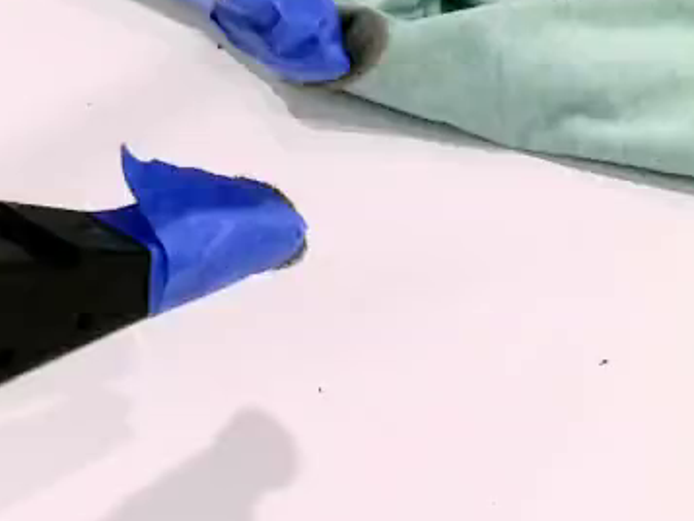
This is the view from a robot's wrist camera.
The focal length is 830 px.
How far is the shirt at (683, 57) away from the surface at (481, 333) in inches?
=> 3.2 inches
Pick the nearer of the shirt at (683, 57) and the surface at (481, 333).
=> the surface at (481, 333)
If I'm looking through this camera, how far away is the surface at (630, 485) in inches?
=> 5.0 inches
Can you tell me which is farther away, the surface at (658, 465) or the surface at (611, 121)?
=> the surface at (611, 121)
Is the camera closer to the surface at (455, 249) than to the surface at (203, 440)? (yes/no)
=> no
